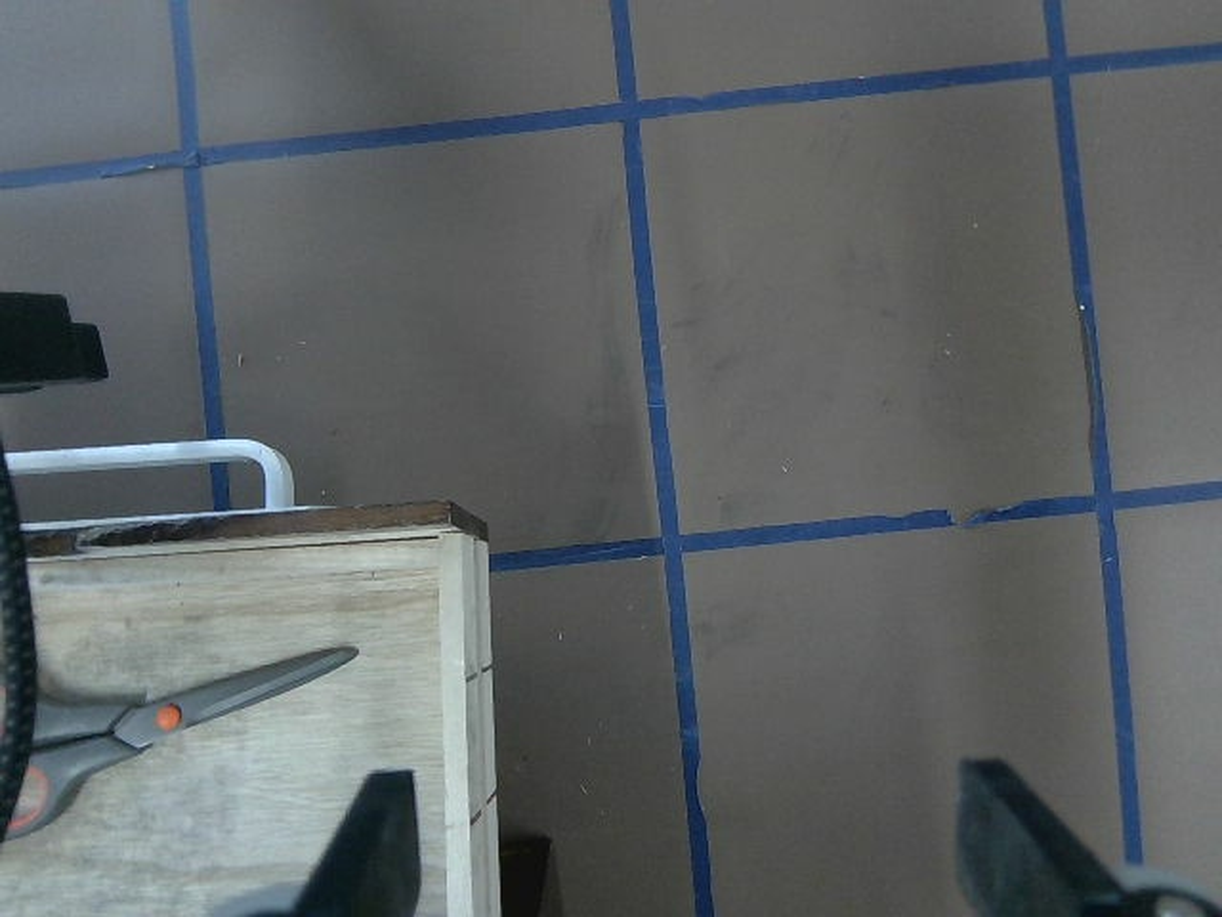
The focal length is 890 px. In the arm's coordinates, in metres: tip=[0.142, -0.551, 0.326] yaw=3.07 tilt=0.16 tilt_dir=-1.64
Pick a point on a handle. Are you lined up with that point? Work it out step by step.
Handle: pixel (210, 449)
Spot straight below the gripper: (644, 599)
Gap right in the image ≈ -0.177 m
Gap up in the image ≈ 0.078 m
Image right, in the arm's axes = (cos(yaw), sin(yaw)) = (cos(3.07), sin(3.07)) = (-0.997, 0.072)
Image up, in the arm's axes = (-sin(yaw), cos(yaw)) = (-0.072, -0.997)
Move = gap right × image right + gap up × image up = -0.177 × (-0.997, 0.072) + 0.078 × (-0.072, -0.997) = (0.171, -0.091) m
New position = tip + move = (0.142, -0.551) + (0.171, -0.091) = (0.313, -0.642) m
Length of the move = √(0.171² + (-0.091)²) = 0.194 m
Lined up (within 0.02 m)? 0.194 ≥ 0.02, so no
